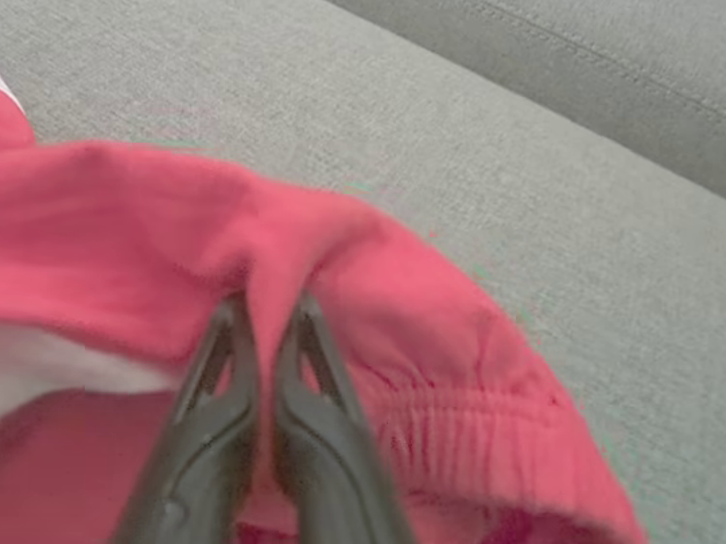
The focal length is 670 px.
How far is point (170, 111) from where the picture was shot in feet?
0.734

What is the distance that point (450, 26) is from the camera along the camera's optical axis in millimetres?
454

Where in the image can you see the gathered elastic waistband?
(458,420)

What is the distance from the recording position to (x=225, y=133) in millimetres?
223

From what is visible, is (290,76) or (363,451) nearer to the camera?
(363,451)

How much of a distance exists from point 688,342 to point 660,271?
0.104ft

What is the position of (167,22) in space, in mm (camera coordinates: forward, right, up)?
(262, -80, 103)

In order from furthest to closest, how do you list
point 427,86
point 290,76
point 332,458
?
point 427,86 → point 290,76 → point 332,458

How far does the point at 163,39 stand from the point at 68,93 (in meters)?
0.054

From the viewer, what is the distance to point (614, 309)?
0.732 feet

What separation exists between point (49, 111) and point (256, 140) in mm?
70

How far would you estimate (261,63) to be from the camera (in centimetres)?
26.2

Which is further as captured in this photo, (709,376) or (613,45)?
(613,45)

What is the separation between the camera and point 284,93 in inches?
9.88

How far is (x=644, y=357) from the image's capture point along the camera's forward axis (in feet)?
0.695

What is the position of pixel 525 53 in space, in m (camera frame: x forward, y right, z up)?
(0.447, 0.104, 0.142)

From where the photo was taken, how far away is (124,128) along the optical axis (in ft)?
0.694

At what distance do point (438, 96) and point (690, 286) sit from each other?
0.120 meters
